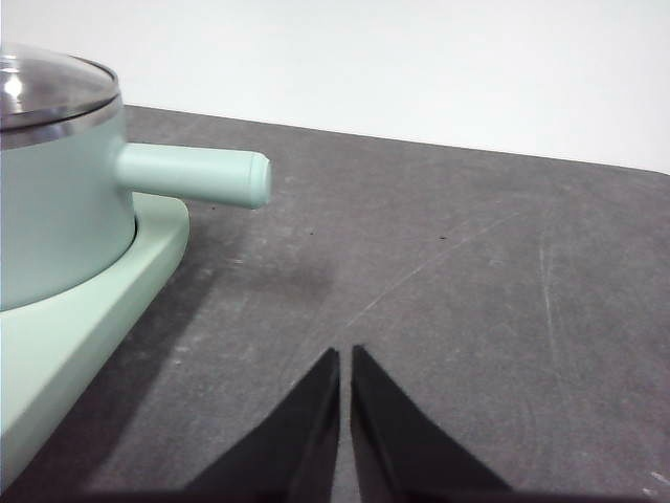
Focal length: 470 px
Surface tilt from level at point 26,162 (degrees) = 88
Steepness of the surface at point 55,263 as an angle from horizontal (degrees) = 90
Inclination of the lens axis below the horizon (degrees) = 31
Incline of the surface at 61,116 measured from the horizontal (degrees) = 71
